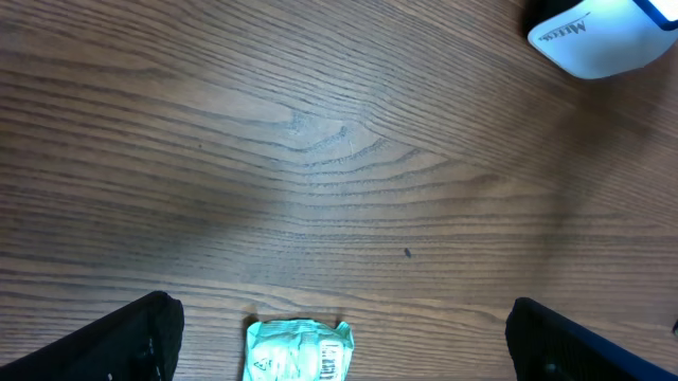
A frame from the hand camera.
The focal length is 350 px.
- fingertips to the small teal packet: left by 2.9 cm, down by 13.1 cm, forward by 9.3 cm
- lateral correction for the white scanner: right
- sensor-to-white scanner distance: 24.8 cm
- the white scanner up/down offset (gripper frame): up by 6.4 cm
